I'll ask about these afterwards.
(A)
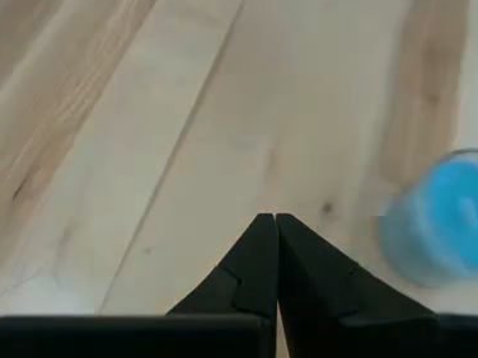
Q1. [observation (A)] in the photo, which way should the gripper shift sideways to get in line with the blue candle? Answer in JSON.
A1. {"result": "right"}

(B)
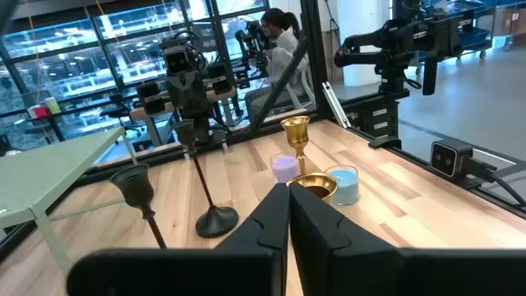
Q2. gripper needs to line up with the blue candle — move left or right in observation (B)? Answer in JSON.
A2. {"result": "right"}

